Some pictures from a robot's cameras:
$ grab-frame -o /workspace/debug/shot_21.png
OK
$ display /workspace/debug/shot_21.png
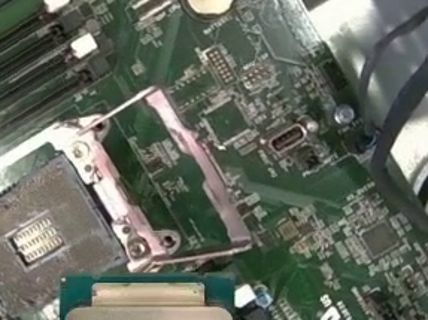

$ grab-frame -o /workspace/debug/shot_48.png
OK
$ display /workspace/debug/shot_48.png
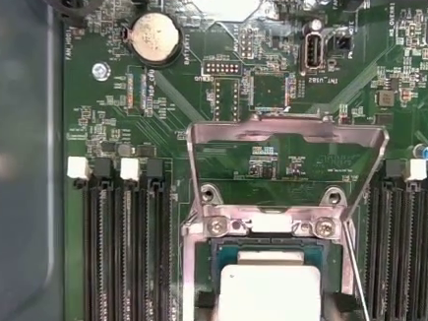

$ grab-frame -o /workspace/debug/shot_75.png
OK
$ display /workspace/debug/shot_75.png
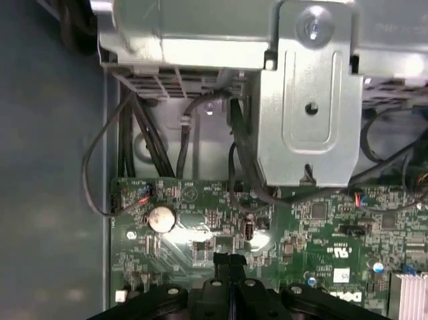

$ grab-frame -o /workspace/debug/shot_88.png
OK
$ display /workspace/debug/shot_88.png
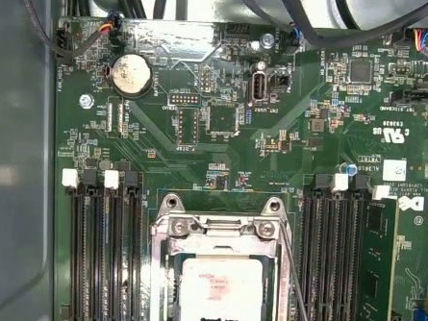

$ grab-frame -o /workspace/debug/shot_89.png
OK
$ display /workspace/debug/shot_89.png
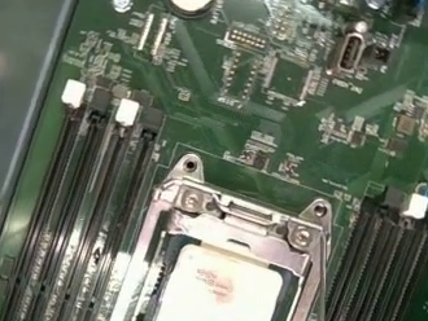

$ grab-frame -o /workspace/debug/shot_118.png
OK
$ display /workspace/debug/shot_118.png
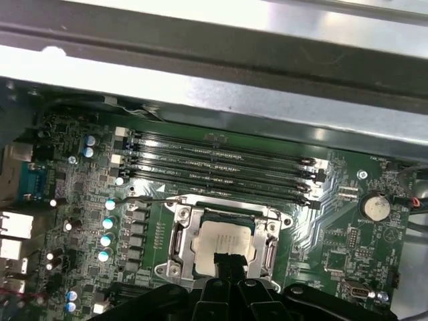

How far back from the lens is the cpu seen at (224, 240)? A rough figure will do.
Around 8 inches

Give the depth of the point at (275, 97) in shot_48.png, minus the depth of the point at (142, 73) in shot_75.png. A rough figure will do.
1 inch

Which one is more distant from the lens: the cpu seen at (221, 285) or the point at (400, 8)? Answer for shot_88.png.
The point at (400, 8)

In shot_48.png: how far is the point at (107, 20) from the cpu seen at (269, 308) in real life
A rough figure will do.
Around 6 inches

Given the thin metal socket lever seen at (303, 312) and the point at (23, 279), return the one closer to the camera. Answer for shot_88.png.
The point at (23, 279)

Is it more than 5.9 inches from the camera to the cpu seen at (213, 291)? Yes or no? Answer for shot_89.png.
Yes

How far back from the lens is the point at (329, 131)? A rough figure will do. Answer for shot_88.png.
Around 8 inches

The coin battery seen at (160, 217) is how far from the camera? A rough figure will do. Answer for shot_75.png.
Around 8 inches

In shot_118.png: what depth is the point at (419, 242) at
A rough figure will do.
Around 9 inches

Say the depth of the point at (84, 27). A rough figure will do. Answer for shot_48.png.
Around 7 inches

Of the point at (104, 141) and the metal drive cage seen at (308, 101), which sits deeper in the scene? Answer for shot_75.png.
The point at (104, 141)

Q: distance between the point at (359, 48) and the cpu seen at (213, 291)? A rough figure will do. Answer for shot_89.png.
Around 4 inches

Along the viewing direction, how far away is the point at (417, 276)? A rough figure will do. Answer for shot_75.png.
Around 8 inches

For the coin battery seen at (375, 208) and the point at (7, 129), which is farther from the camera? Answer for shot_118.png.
The coin battery seen at (375, 208)

